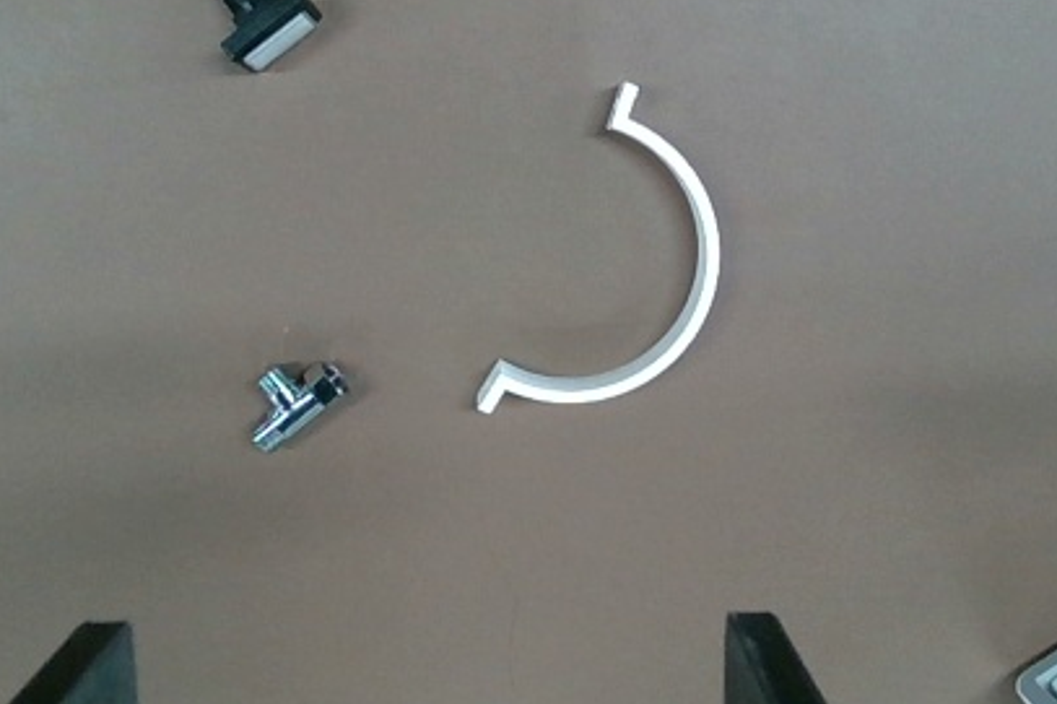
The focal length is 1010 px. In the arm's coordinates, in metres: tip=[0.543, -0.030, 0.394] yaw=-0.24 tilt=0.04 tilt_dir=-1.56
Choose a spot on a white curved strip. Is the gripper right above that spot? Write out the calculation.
White curved strip: pixel (570, 390)
Spot straight below the gripper: (473, 279)
Gap right in the image ~ 0.052 m
Gap up in the image ~ -0.061 m
Image right, in the arm's axes = (cos(yaw), sin(yaw)) = (cos(-0.24), sin(-0.24)) = (0.971, -0.238)
Image up, in the arm's axes = (-sin(yaw), cos(yaw)) = (0.238, 0.971)
Move = gap right * image right + gap up * image up = 0.052 * (0.971, -0.238) + (-0.061) * (0.238, 0.971) = (0.036, -0.072) m
New position = tip + move = (0.543, -0.030) + (0.036, -0.072) = (0.579, -0.102) m
Distance to move = sqrt(0.036**2 + (-0.072)**2) = 0.080 m
Lined up (within 0.02 m)? 0.080 >= 0.02, so no
